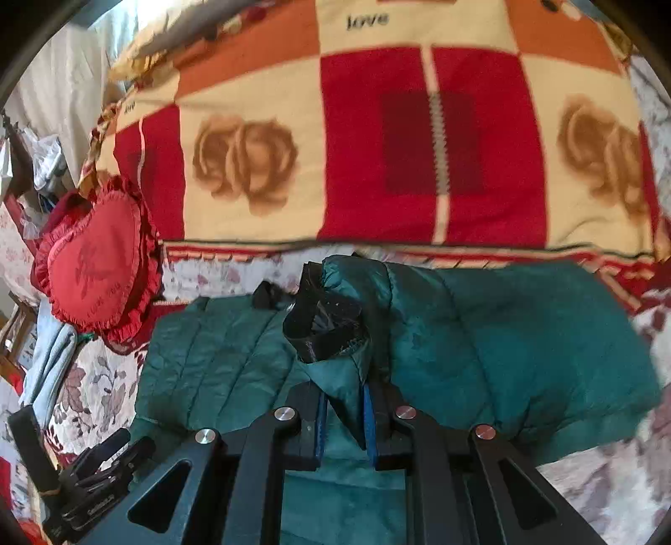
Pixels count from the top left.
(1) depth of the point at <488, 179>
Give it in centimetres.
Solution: 23.2 cm
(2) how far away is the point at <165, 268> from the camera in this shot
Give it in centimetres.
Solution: 44.4 cm
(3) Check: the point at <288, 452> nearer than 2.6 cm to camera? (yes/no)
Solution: no
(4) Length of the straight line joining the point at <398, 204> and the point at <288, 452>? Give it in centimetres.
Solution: 26.9 cm
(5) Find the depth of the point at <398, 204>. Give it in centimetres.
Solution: 27.3 cm
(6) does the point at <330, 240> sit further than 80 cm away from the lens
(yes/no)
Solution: no
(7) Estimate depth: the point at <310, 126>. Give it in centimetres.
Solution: 27.2 cm
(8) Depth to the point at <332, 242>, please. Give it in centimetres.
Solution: 31.3 cm
